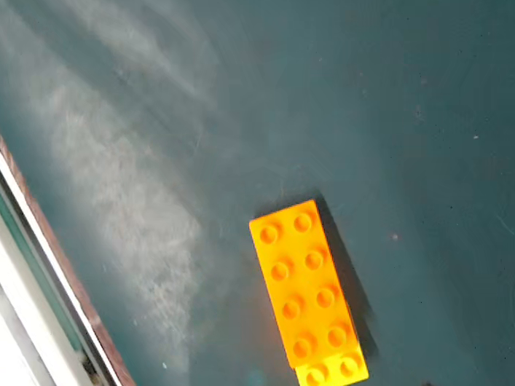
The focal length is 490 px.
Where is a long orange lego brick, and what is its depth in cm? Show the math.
Location: (309, 307)
Edge pixels: (273, 310), (341, 289)
Apparent size = √((341 - 273)² + (310 - 289)²) = 71 px
True size ≈ 3.2 cm
Distance from the camera = focal length · true size / apparent size = 490 · 3.2 / 71 = 22.1 cm
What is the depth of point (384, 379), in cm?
24.1
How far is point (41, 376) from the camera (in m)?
0.248
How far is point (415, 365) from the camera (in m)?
0.240
